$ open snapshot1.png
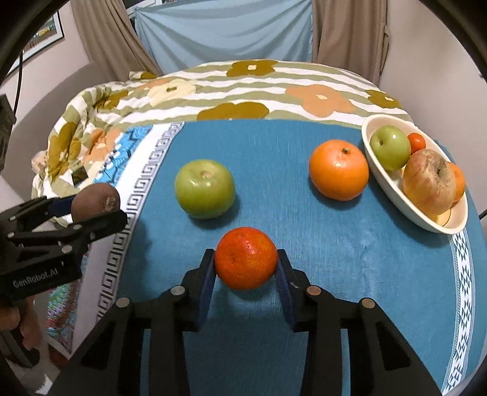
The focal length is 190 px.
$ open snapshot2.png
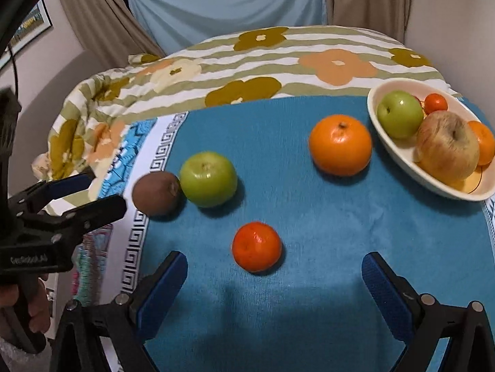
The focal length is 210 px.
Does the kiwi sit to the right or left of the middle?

Left

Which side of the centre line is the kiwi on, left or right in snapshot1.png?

Left

